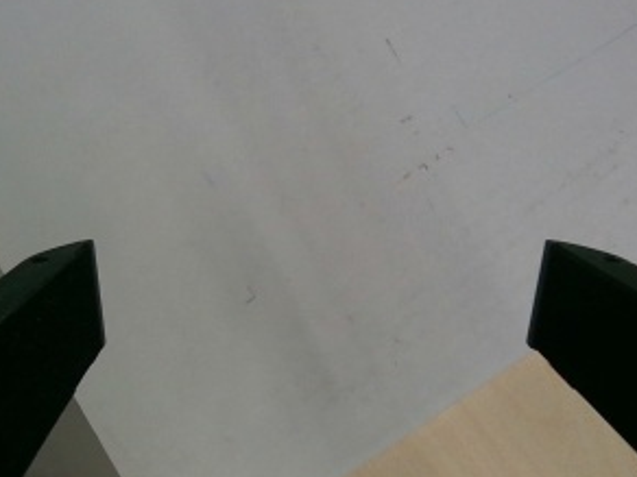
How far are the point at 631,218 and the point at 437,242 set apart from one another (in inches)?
4.54

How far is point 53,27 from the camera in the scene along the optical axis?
236mm

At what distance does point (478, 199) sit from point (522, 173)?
0.030 metres

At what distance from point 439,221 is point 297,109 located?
0.098m

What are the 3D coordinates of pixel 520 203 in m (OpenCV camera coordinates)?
(0.111, -0.019, 0.274)

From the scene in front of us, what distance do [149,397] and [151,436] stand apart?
0.064ft

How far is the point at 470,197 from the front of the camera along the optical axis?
26.9 centimetres

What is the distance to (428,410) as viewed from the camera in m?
0.257

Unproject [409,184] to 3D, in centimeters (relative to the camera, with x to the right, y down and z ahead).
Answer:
(4.8, -3.0, 26.4)

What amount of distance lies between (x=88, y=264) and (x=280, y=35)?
20.8 centimetres

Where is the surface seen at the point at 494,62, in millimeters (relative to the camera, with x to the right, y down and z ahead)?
(99, -100, 277)

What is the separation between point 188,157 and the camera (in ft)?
0.800

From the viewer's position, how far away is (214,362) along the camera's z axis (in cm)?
23.9

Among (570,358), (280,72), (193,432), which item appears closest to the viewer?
(570,358)

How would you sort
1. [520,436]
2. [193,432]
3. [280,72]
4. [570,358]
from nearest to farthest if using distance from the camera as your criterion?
[570,358]
[193,432]
[280,72]
[520,436]

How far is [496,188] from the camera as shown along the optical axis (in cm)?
27.2

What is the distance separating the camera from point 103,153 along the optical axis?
9.31 inches

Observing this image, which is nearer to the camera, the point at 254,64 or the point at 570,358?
the point at 570,358

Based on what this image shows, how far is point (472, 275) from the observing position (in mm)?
266

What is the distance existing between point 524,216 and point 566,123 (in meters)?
0.061

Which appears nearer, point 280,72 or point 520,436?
point 280,72

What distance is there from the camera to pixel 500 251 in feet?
0.887

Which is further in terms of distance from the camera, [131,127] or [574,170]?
[574,170]
